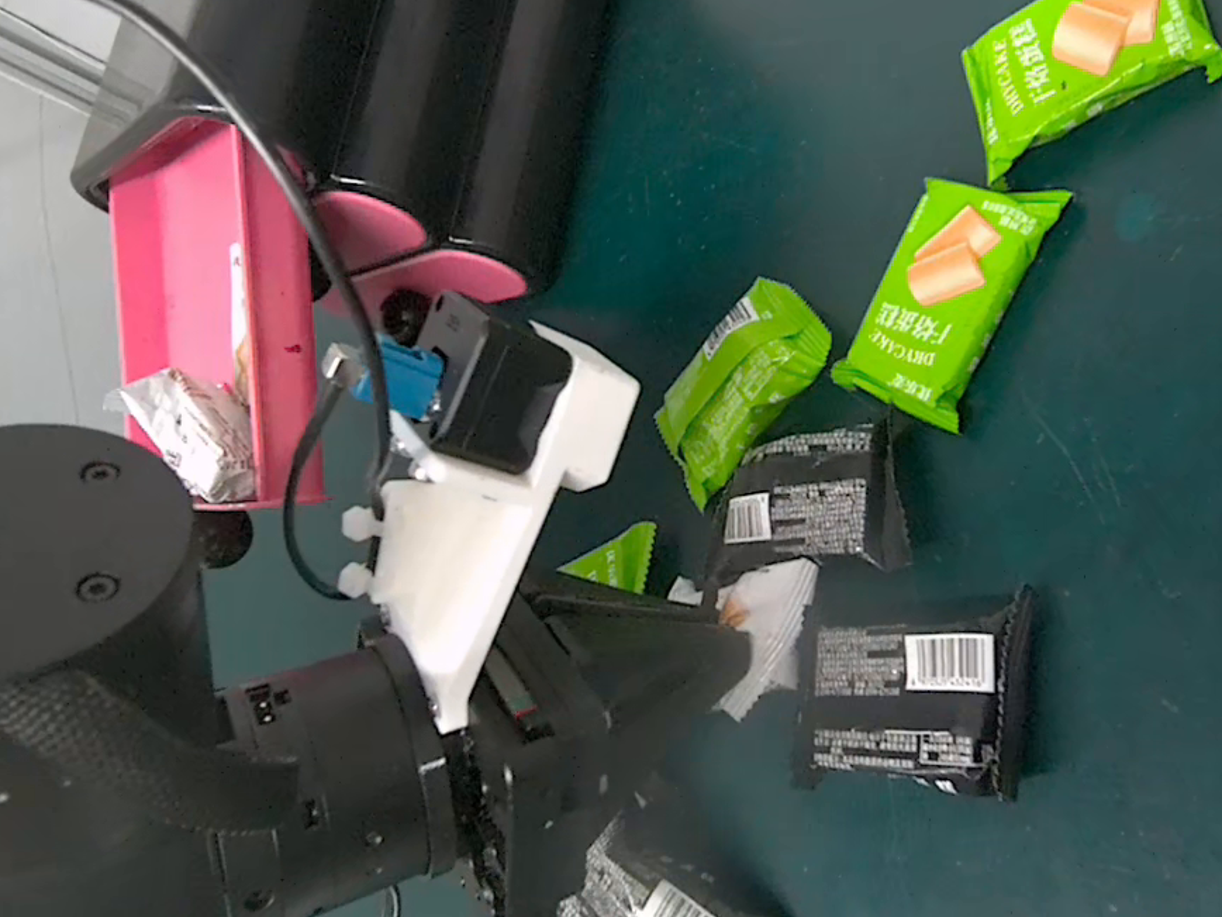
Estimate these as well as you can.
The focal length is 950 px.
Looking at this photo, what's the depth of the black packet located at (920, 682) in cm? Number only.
28.0
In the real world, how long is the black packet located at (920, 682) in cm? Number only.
7.1
